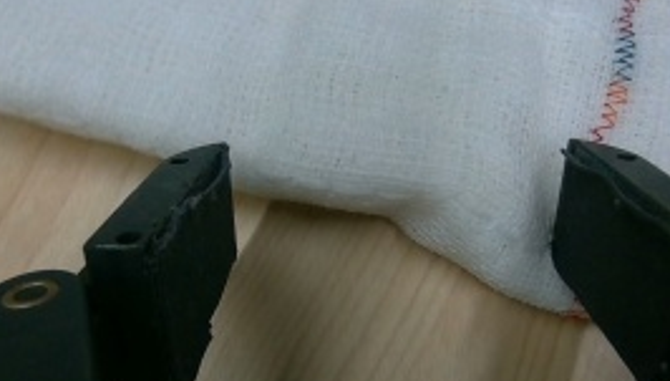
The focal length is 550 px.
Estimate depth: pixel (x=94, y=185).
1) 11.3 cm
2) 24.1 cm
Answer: 1) 11.3 cm
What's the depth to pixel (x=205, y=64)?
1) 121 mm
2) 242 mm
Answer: 1) 121 mm
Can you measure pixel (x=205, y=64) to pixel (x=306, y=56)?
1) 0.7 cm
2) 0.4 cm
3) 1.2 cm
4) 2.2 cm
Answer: 4) 2.2 cm
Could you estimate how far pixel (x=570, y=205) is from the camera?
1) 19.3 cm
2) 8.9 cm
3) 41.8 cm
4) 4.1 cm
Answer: 2) 8.9 cm
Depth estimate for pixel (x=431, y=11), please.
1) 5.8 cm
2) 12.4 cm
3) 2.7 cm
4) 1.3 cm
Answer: 2) 12.4 cm
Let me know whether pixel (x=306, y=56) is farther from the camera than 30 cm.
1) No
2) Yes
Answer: 1) No
